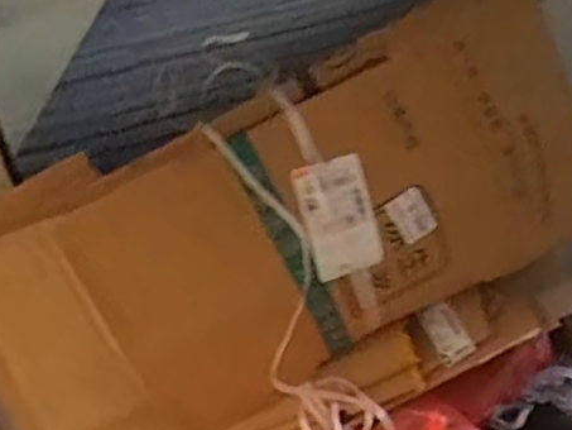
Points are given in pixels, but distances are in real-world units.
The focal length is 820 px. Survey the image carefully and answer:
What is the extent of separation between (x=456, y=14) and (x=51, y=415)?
0.68m

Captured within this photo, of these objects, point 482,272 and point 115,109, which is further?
point 482,272

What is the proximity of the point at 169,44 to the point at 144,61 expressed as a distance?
0.109 feet

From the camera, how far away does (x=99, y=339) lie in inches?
34.61

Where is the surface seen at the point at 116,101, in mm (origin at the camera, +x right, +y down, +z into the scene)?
(-188, -126, 945)

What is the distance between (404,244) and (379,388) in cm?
21.1

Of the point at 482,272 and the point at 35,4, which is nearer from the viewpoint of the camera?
the point at 35,4

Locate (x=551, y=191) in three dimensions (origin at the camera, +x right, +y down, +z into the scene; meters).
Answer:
(0.338, -0.030, 1.017)

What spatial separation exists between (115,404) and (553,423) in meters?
0.58

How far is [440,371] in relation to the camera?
106.1 centimetres

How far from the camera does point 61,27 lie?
0.86m

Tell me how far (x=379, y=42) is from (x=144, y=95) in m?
0.28

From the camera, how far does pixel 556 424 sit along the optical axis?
109.1 cm

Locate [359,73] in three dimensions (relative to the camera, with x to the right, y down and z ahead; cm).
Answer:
(8.6, -16.4, 95.4)

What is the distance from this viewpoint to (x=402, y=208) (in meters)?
0.91

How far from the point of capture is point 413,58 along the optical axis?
930 millimetres

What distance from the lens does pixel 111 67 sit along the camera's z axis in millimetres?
918

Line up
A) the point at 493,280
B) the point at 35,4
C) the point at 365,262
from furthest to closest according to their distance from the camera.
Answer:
the point at 493,280 → the point at 365,262 → the point at 35,4

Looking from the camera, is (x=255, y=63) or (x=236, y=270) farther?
(x=255, y=63)

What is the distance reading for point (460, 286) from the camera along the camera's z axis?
1068 millimetres

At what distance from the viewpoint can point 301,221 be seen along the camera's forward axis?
2.947 ft

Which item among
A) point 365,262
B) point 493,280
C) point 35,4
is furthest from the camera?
point 493,280

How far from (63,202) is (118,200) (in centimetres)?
5.2
